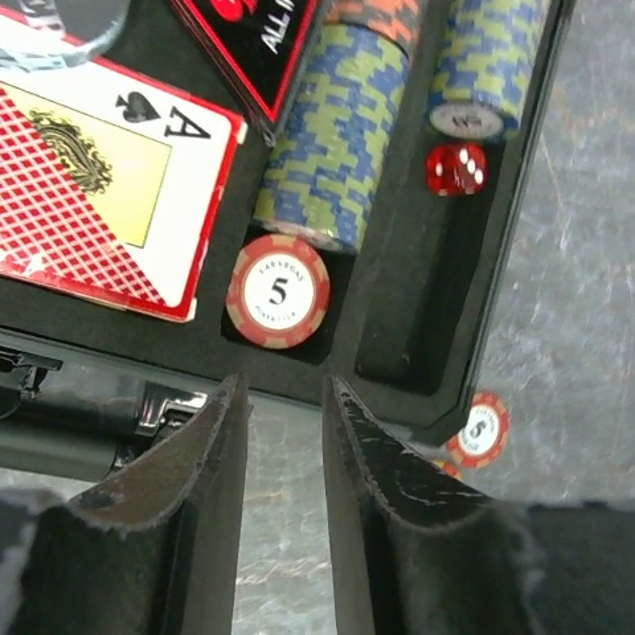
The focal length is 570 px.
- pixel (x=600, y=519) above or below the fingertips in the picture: below
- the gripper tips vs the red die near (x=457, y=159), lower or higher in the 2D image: lower
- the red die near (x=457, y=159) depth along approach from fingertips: 109 millimetres
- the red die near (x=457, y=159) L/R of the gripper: right
